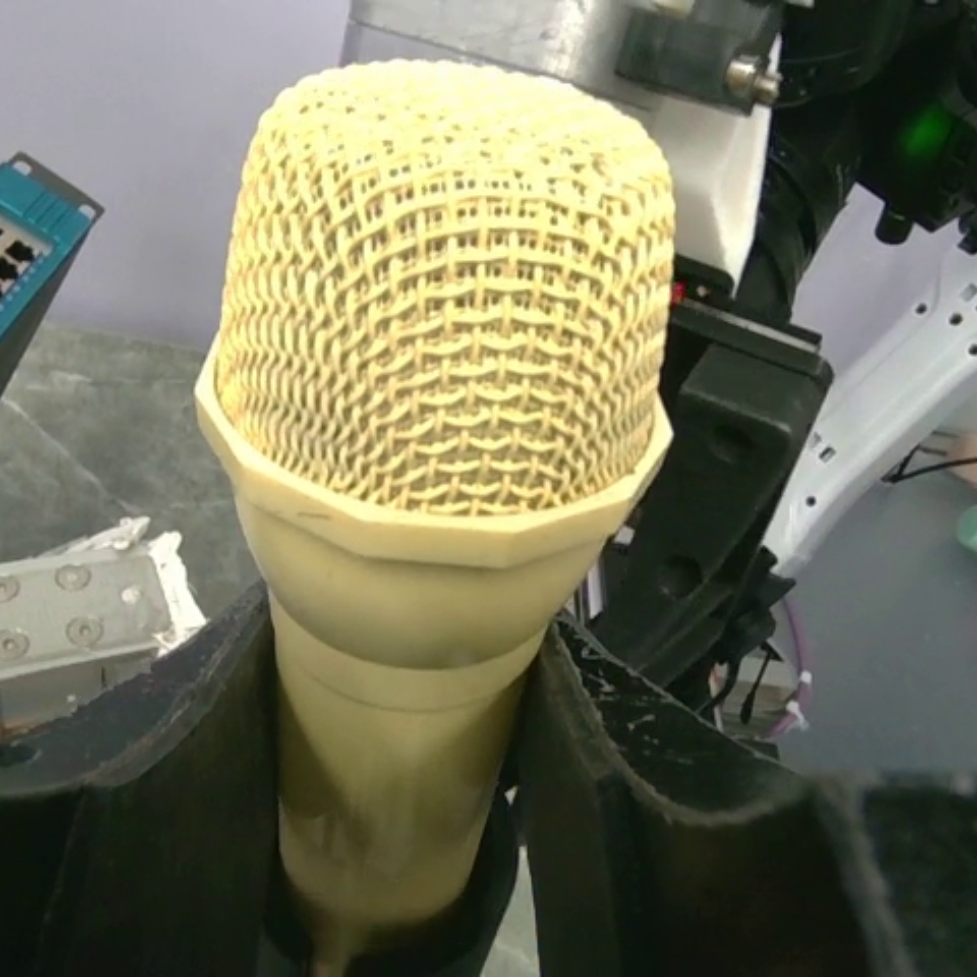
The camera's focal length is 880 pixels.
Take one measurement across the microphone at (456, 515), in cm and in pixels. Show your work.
Physical span ≈ 3.6 cm
Edges: (239, 513), (624, 517)
Span in the image = √((624 − 239)² + (517 − 513)²) = 385 px
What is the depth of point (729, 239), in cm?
15.2
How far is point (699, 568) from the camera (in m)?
0.177
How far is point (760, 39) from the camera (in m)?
0.127
